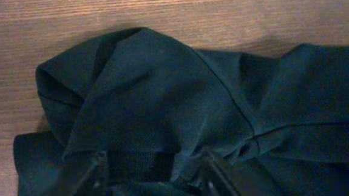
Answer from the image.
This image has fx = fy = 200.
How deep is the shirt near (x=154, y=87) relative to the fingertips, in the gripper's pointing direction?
The shirt near (x=154, y=87) lies ahead of the gripper tips, along the gripper axis, by 50 mm.

